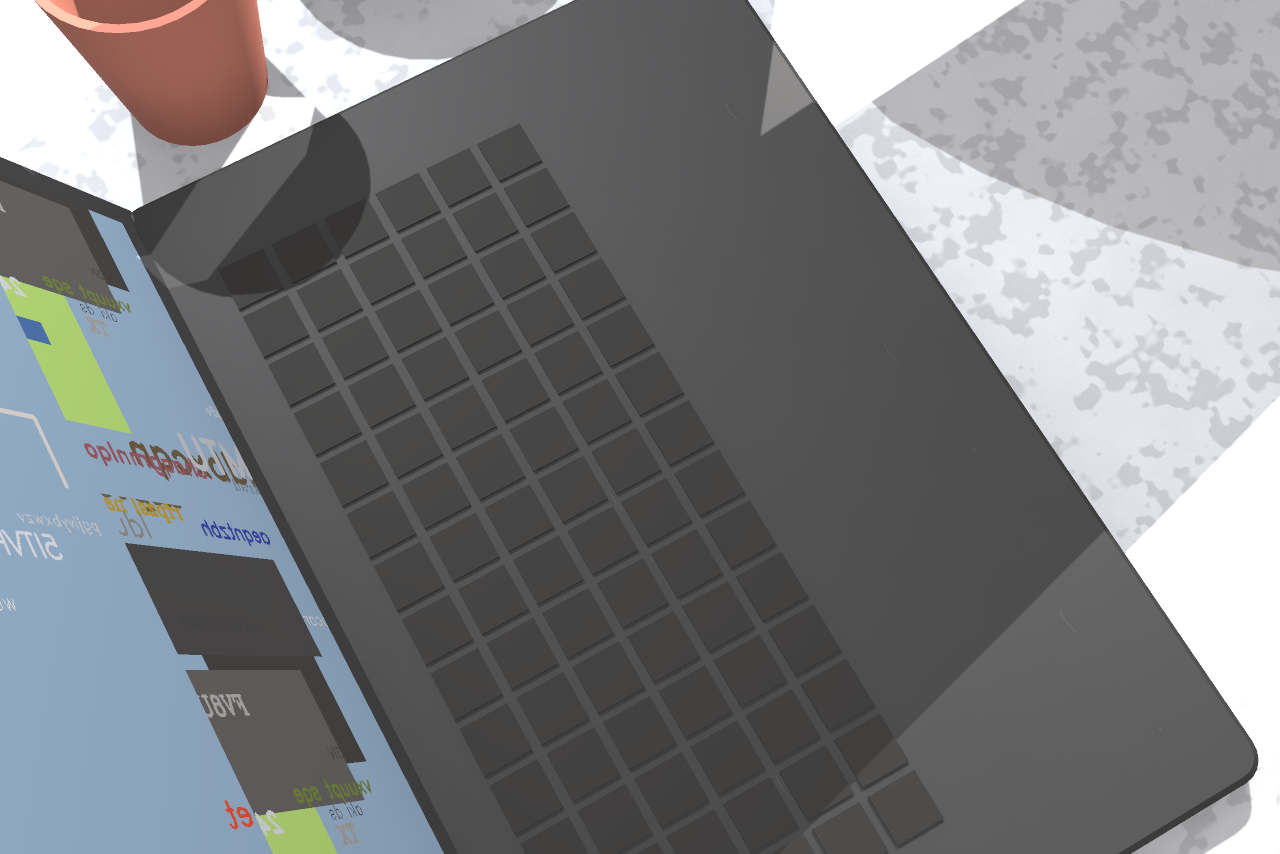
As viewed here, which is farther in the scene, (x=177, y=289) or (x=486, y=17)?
(x=486, y=17)

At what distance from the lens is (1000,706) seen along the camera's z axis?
1.656ft

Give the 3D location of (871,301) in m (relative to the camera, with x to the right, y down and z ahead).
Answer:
(0.075, -0.041, 0.549)

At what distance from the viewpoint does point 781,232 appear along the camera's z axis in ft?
1.829

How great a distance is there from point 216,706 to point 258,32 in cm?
24.0

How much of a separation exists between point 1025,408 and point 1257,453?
7.8 centimetres

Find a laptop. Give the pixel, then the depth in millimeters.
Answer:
[553, 497], 525 millimeters

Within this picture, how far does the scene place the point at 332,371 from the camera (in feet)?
1.772

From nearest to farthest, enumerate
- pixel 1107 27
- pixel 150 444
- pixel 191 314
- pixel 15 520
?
pixel 15 520, pixel 150 444, pixel 191 314, pixel 1107 27

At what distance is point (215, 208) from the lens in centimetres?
56.0

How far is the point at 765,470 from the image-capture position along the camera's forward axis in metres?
0.530

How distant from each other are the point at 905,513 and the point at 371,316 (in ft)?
0.595

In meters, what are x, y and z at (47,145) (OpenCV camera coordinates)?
(-0.203, -0.097, 0.581)

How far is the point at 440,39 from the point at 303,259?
0.330 feet

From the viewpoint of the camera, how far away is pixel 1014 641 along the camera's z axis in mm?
511

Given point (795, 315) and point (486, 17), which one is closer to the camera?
point (795, 315)

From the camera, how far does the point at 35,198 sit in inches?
19.86

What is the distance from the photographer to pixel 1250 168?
0.579m
